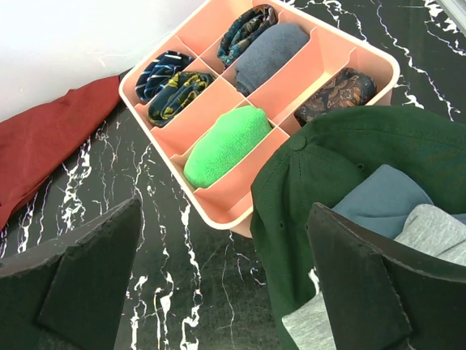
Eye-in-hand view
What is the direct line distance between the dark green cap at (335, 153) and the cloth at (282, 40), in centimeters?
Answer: approximately 17.7 cm
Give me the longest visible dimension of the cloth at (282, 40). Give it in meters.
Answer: approximately 0.101 m
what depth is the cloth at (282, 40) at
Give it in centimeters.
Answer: approximately 37.0 cm
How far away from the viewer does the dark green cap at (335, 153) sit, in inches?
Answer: approximately 10.3 in
